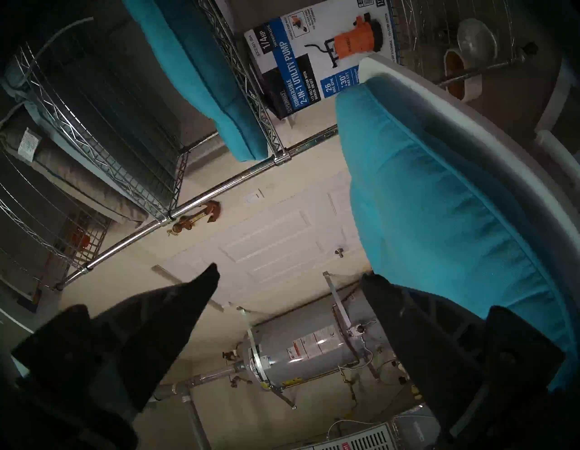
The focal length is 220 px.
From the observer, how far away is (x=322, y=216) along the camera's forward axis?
58.68 inches

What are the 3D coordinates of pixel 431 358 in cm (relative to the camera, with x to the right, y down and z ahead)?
(4.7, 4.4, 6.4)

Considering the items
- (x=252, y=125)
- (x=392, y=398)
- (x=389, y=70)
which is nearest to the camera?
(x=389, y=70)

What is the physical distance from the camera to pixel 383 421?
3.909ft

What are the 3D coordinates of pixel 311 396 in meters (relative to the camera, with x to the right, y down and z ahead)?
(0.226, 1.696, 1.968)

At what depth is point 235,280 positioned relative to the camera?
1760mm

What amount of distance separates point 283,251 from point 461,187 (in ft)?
4.982

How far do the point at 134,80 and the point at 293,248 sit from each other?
1.336 meters

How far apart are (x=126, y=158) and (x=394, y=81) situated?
631 mm

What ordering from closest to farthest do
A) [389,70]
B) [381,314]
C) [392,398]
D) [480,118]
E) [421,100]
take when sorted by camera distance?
[381,314], [480,118], [421,100], [389,70], [392,398]

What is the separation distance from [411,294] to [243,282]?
1.824 meters

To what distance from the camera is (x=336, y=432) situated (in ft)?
4.202

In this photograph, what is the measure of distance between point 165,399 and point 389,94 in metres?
3.086

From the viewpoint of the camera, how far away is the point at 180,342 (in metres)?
0.075

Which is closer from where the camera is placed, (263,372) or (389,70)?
(389,70)

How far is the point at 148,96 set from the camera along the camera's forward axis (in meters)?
0.779

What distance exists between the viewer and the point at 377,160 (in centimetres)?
22.9

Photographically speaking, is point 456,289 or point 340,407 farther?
point 340,407

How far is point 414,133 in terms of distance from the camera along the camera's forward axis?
0.651 feet

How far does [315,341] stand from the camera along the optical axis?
5.852 ft

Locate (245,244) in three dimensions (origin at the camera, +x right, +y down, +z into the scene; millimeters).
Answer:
(-296, 149, 1503)

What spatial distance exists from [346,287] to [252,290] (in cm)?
93.4

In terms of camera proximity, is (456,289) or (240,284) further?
(240,284)
